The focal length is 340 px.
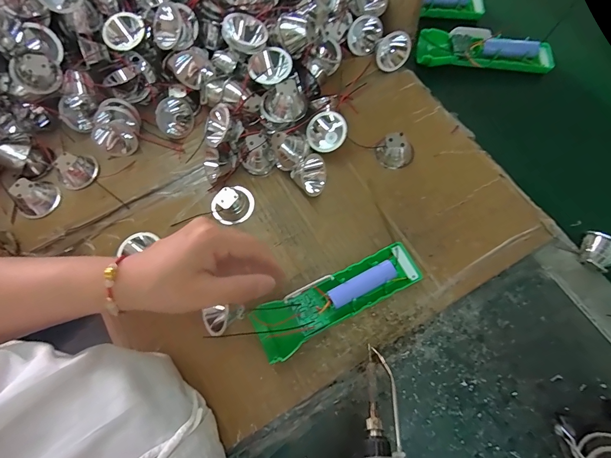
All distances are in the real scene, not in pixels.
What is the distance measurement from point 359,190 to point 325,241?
67 millimetres

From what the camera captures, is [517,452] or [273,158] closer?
[517,452]

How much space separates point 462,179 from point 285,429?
0.30 meters

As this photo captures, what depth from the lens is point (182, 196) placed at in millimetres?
380

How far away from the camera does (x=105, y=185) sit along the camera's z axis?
1.214 ft

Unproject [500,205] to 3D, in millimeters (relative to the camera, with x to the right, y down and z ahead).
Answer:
(198, -24, 347)

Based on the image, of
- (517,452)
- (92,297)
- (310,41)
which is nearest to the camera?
(92,297)

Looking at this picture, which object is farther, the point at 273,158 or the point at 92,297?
the point at 273,158

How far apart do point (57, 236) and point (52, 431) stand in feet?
0.75

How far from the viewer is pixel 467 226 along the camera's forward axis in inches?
13.57

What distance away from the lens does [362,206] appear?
0.36 metres

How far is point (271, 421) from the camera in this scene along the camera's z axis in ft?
1.00

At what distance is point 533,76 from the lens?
0.42 m

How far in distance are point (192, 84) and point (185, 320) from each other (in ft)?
0.79

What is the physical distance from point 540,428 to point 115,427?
0.33m

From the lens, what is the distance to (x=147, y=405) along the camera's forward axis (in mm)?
234

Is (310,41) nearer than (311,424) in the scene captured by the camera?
No

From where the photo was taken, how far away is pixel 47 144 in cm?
38.8

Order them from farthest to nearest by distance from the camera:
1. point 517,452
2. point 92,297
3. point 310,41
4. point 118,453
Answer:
1. point 310,41
2. point 517,452
3. point 92,297
4. point 118,453

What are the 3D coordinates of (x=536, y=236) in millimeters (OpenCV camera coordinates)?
(224, 7, 333)

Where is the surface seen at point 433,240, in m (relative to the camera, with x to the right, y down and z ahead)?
(0.128, 0.011, 0.345)

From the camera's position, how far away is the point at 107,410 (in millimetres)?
208

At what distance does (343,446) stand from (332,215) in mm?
213
